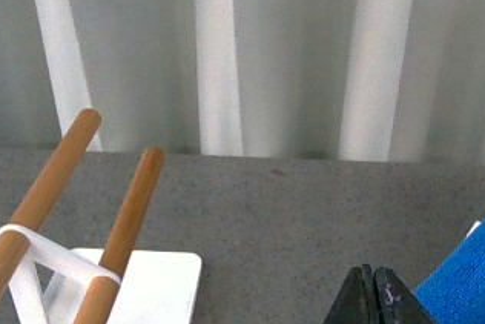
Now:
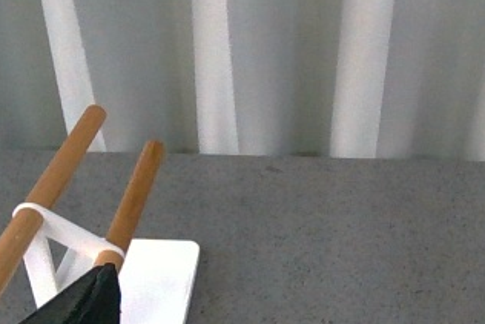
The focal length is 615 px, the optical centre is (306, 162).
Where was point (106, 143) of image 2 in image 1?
[102, 142]
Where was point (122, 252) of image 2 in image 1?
[117, 276]
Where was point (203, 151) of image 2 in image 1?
[205, 151]
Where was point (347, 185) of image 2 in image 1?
[358, 190]
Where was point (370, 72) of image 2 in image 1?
[384, 71]
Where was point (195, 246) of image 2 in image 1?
[197, 259]
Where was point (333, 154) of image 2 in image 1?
[343, 155]
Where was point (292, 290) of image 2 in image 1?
[301, 309]
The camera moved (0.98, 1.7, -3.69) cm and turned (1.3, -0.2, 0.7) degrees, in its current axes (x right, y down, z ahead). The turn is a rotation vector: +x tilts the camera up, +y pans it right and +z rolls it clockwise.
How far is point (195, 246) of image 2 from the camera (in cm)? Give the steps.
Match in image 1: (197, 259)
Lens distortion: small
Corrected for the turn = (197, 259) rotated by (-1.3, 0.2, -0.7) degrees = (200, 275)
Disparity in y = 275 − 246 = 29 px
Pixels from centre = 275 − 162 = 113 px
Depth = (focal length × move down − pixels from centre × move ahead) ÷ disparity = (615 × 1.7 − 113 × (-3.69)) ÷ 29 = (1045.5 − (-416.97)) ÷ 29 = 1462.47 ÷ 29 = 50.4 cm
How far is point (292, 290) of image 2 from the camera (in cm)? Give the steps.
Match in image 1: (301, 309)
Lens distortion: small
Corrected for the turn = (301, 309) rotated by (-1.3, 0.2, -0.7) degrees = (305, 324)
Disparity in y = 324 − 290 = 34 px
Pixels from centre = 324 − 162 = 162 px
Depth = (focal length × move down − pixels from centre × move ahead) ÷ disparity = (615 × 1.7 − 162 × (-3.69)) ÷ 34 = (1045.5 − (-597.78)) ÷ 34 = 1643.28 ÷ 34 = 48.3 cm
